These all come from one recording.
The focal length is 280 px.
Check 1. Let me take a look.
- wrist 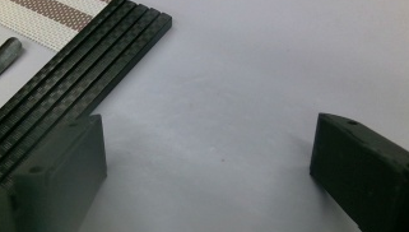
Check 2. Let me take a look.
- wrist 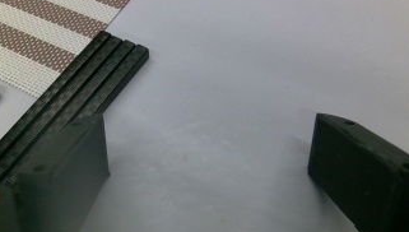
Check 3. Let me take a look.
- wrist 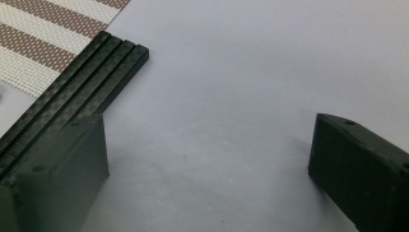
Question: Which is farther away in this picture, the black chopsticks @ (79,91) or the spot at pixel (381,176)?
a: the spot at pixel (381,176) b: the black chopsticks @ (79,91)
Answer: b

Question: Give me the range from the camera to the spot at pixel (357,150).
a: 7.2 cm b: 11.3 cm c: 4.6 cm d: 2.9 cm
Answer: a

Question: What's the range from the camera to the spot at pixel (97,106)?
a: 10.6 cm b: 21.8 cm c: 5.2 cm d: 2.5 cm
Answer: a

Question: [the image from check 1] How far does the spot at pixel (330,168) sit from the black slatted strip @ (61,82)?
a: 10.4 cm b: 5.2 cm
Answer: a

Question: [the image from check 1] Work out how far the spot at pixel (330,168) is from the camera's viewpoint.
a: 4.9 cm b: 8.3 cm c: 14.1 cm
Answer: b

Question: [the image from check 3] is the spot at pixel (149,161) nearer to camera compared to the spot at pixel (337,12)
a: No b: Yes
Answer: b

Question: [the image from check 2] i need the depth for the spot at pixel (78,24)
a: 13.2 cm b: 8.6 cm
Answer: a

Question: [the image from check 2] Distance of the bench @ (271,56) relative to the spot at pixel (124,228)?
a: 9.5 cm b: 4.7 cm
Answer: a

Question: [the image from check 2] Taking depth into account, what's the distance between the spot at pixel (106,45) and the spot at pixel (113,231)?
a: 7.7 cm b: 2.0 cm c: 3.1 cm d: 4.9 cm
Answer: a

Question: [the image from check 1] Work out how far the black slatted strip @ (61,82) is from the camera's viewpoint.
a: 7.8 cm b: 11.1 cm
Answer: b

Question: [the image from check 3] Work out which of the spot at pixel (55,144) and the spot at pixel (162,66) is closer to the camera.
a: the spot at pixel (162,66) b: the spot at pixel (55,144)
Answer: b

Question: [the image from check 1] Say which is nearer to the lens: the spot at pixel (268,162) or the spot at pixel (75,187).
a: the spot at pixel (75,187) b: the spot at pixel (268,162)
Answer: a

